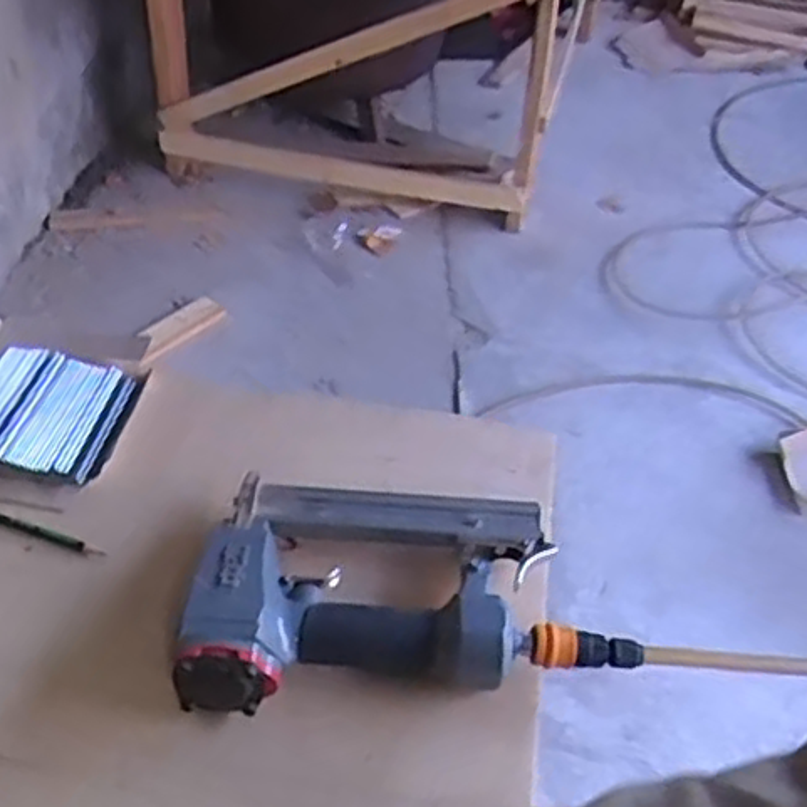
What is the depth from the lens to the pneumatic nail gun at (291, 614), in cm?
62.1
